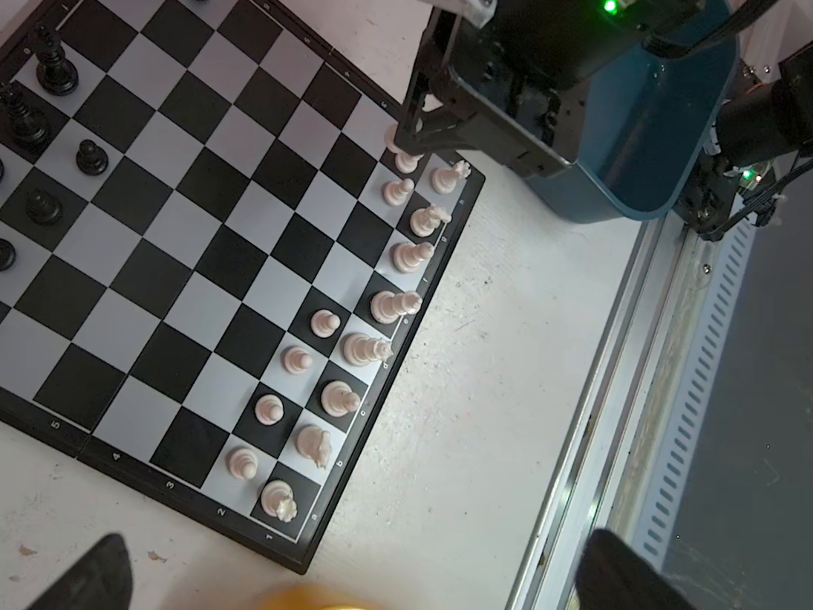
If someone slid the white pawn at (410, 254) farther out on the gripper's same side, would it move left or right as seen by the camera?
=> right
Which way should the gripper drift, left or right, to steer clear of the black-and-silver checked chessboard at (232, 229)?
=> right
